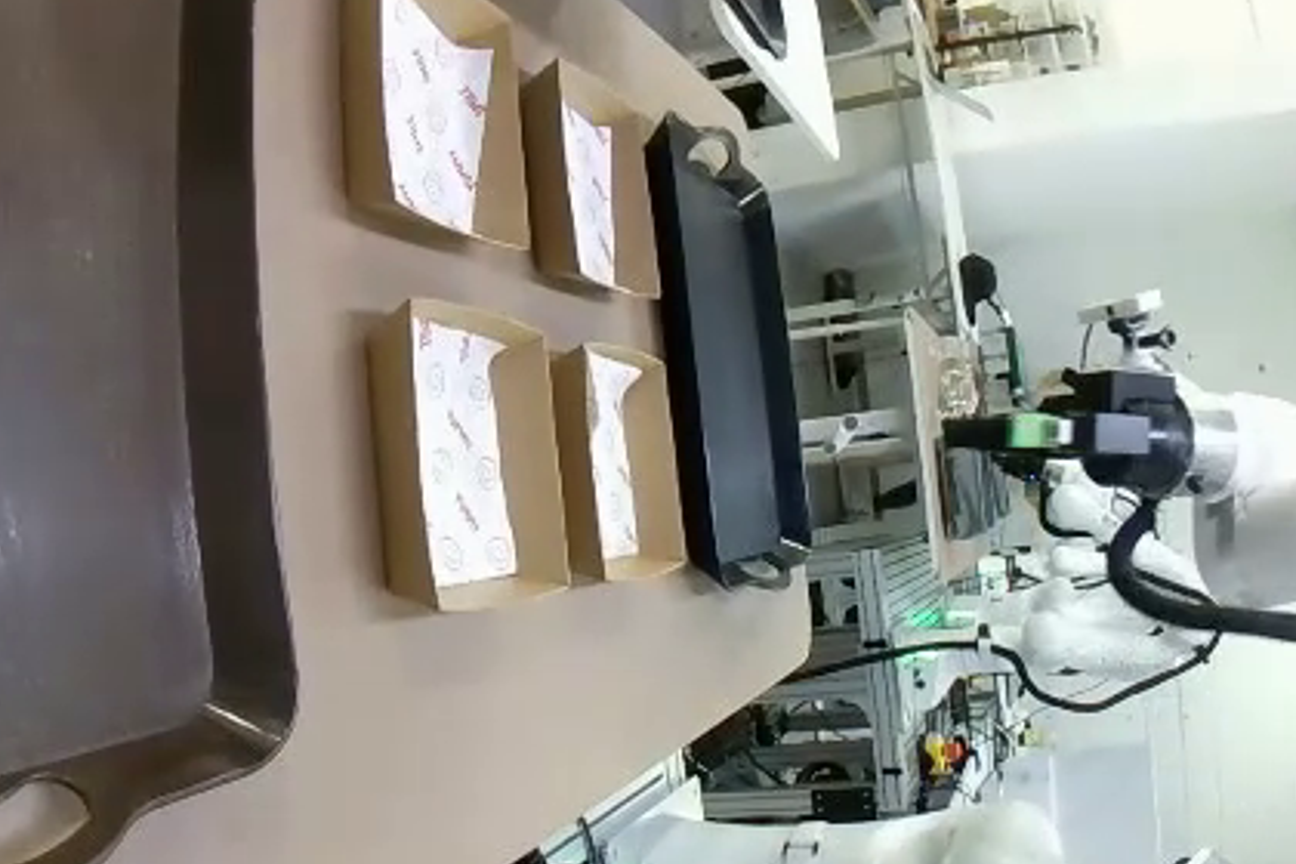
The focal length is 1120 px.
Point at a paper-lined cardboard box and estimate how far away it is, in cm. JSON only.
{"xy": [427, 569], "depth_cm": 49.9}
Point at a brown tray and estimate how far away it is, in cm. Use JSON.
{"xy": [16, 563], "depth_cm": 29.8}
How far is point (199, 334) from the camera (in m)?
0.376
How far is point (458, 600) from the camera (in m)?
0.535
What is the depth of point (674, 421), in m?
0.866
